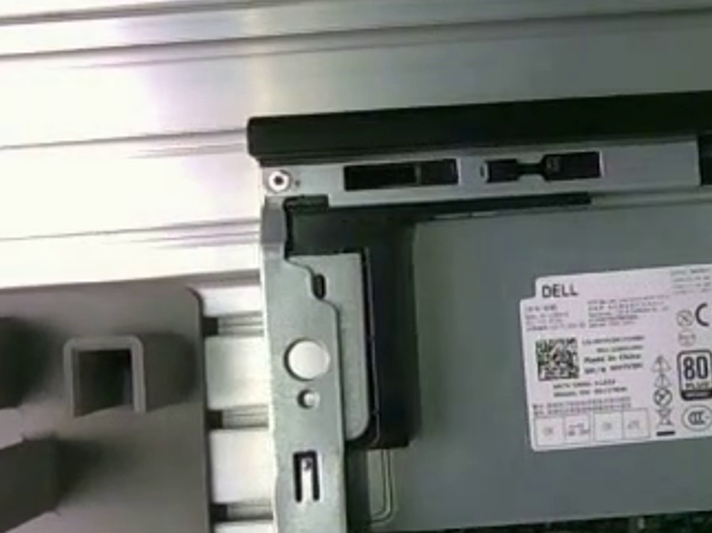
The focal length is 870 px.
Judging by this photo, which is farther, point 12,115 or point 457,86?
point 12,115

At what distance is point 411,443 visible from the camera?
21.3cm

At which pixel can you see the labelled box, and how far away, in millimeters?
(657, 364), 206 millimeters

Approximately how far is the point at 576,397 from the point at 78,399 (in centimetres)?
20.8

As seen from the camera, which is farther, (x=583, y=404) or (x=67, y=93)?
(x=67, y=93)

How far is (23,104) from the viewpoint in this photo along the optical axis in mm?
396

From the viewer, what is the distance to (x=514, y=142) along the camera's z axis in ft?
0.66

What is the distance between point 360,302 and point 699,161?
0.285ft

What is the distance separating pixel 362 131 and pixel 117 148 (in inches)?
8.33

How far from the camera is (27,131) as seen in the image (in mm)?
395

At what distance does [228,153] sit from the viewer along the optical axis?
384mm

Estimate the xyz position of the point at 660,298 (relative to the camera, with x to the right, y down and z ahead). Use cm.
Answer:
(7.5, 0.8, 20.6)

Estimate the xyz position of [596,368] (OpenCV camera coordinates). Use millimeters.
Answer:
(59, 25, 208)

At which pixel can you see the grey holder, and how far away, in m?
(42,507), 0.373 m

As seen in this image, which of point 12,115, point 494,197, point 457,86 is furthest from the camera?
point 12,115

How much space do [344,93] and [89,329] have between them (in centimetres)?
14.7

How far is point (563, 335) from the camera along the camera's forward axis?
209 millimetres

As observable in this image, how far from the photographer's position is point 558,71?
1.204ft

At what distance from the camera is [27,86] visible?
0.40 meters
